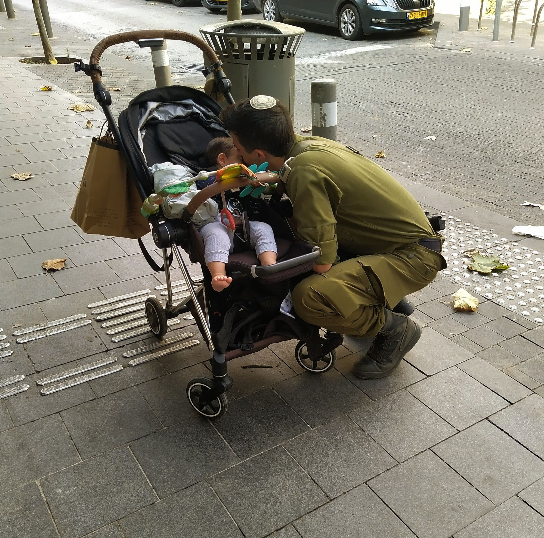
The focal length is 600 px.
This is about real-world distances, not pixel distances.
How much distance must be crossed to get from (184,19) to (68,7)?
5.84 metres

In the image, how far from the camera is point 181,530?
249 cm

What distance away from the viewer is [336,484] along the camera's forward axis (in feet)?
8.91

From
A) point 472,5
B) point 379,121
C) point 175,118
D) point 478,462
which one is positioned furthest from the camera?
point 472,5

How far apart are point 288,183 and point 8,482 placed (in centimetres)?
189

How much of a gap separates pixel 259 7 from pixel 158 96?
43.8ft

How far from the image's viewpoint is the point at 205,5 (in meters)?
17.1

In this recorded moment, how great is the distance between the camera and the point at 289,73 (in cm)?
619

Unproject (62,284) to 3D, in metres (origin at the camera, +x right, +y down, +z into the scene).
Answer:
(-1.51, 0.11, 4.32)

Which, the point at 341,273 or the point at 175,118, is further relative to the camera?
the point at 175,118

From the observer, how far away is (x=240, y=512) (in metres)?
2.57

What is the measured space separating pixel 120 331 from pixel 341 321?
5.14 feet

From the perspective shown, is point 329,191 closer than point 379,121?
Yes

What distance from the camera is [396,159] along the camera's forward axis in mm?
6977

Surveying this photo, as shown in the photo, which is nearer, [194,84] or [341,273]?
[341,273]

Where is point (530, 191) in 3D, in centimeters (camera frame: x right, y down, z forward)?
(261, -78, 606)

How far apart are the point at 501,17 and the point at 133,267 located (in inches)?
634

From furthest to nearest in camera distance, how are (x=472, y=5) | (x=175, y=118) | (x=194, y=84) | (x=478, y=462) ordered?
(x=472, y=5), (x=194, y=84), (x=175, y=118), (x=478, y=462)

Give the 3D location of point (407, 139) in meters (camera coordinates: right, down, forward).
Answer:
(1.73, -1.66, 7.66)

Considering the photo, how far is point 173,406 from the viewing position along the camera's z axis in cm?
318

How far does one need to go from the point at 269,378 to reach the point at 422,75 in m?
8.85

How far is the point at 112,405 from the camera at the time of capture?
10.5 feet

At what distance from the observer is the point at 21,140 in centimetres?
729
